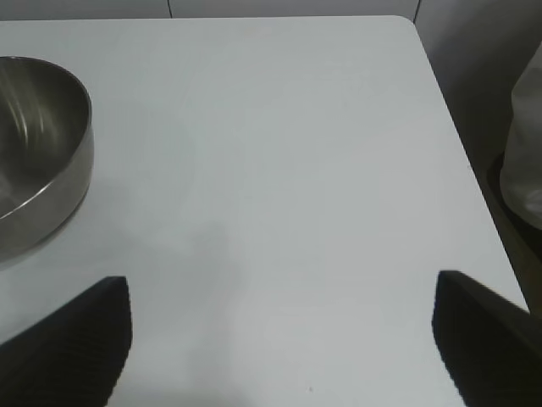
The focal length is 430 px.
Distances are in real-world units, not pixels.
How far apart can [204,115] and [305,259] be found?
0.226 m

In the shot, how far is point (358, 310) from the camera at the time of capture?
0.353 meters

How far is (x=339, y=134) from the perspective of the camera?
493 mm

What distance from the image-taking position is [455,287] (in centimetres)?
10.8

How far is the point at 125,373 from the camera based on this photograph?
318 mm

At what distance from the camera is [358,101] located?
533 mm

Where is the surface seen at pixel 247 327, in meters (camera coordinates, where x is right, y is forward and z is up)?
(-0.020, 0.342, -0.105)

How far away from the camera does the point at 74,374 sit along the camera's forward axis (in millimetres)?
92

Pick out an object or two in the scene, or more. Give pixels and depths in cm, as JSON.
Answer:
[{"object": "container", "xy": [42, 153], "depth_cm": 45.1}]

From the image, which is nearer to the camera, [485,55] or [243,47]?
[243,47]

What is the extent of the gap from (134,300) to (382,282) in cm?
20.7

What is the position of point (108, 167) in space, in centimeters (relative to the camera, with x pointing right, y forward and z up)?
(-17.1, 45.3, 2.8)

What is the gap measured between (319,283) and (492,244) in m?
0.165

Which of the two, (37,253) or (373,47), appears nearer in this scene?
(37,253)

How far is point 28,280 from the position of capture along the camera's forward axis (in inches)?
14.40

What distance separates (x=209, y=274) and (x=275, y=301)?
62 mm

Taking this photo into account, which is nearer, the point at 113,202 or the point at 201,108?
the point at 113,202

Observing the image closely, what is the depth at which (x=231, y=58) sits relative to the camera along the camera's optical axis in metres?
0.590
